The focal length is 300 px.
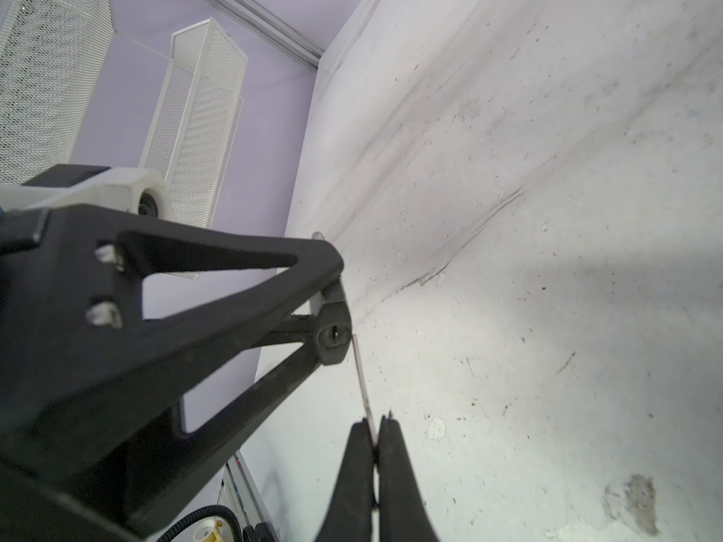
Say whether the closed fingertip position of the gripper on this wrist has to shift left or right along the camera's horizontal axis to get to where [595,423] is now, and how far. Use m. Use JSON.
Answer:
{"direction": "right", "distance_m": 0.099}

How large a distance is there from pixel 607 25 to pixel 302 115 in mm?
577

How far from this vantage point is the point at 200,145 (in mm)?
409

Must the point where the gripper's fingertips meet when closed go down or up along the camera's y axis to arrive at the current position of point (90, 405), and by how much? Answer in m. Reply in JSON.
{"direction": "up", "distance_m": 0.026}

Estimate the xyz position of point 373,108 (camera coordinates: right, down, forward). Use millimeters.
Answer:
(15, -188, 370)

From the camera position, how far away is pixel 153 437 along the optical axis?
92mm

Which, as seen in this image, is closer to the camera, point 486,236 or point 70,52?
point 486,236

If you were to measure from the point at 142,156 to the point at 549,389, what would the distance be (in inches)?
22.78

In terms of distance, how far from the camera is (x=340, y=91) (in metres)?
0.48

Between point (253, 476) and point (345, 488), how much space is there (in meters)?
0.45

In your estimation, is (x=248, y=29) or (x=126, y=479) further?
(x=248, y=29)

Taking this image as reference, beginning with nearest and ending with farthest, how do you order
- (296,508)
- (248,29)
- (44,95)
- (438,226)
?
1. (438,226)
2. (296,508)
3. (44,95)
4. (248,29)

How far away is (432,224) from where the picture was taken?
240 mm

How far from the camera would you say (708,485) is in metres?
0.10

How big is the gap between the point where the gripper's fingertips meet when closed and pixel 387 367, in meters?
0.16

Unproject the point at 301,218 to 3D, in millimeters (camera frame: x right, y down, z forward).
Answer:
(-98, -81, 505)

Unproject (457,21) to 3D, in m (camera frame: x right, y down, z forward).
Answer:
(0.087, -0.210, 0.265)

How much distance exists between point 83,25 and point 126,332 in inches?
20.53

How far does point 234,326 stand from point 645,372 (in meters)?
0.15

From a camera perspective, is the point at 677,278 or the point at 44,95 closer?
the point at 677,278

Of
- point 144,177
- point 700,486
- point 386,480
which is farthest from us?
point 144,177

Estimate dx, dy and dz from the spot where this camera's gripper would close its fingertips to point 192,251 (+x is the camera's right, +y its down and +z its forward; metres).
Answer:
(-0.055, -0.054, 0.001)

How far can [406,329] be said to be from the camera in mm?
240

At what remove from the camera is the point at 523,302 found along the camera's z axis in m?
0.17

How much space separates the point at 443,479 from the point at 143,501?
0.16 meters

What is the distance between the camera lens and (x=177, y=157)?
38.3cm

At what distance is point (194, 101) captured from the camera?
0.40 metres
